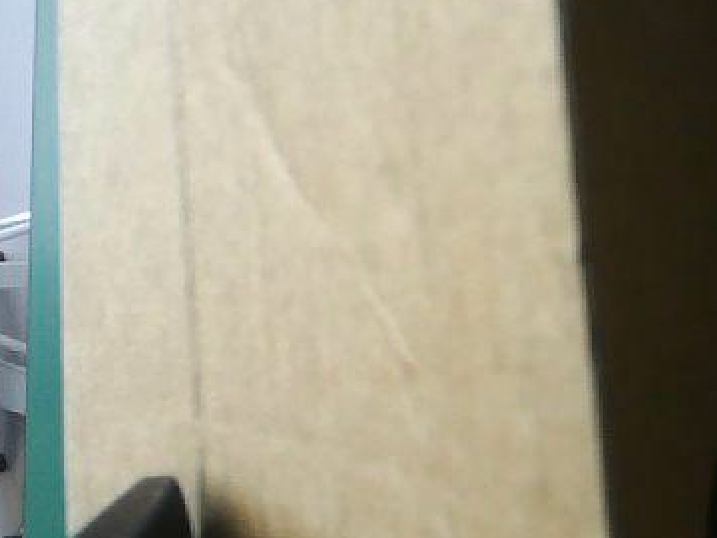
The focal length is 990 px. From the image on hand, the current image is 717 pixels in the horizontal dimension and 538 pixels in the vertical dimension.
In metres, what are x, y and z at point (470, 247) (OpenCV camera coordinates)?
(0.010, -0.002, 0.087)

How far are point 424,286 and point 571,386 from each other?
0.018 meters

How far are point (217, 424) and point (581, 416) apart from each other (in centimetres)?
5.4

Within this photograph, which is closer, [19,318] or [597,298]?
[597,298]

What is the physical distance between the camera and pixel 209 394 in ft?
0.400

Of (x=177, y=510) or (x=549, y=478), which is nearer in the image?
(x=549, y=478)

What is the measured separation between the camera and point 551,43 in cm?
7.9

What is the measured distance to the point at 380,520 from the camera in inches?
3.86

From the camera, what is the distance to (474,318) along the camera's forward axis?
8.7 cm

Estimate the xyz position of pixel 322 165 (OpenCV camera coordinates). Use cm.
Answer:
(-0.4, -1.1, 10.2)

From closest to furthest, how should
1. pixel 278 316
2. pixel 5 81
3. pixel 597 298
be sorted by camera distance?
1. pixel 597 298
2. pixel 278 316
3. pixel 5 81

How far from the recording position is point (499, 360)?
0.280ft

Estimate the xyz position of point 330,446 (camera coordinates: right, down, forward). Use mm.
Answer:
(-3, 18, 103)

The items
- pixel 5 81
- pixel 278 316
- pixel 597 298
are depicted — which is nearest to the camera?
pixel 597 298

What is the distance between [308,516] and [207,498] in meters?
0.020

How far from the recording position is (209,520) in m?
0.123

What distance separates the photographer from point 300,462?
0.107 meters

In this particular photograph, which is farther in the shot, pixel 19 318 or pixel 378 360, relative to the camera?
pixel 19 318

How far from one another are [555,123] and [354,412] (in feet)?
0.122

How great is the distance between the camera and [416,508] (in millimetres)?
94

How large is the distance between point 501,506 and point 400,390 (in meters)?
0.015

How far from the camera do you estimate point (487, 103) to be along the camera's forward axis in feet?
0.277
